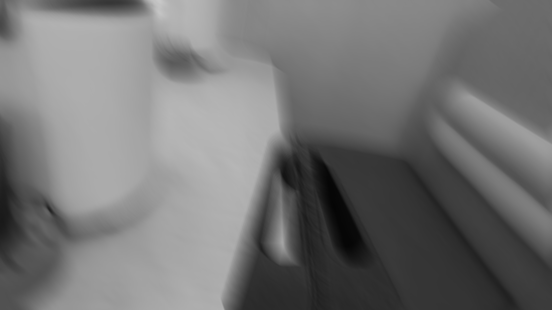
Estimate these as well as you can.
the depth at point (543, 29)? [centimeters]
It's about 92.7 cm away.

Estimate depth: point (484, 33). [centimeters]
I'd estimate 114.2 cm.

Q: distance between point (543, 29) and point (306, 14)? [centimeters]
Just about 71.5 cm.

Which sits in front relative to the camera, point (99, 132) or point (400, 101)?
It's point (99, 132).

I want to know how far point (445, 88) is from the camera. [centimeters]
Estimated at 129.7 cm.

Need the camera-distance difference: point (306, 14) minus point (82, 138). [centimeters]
Around 95.0 cm deeper.

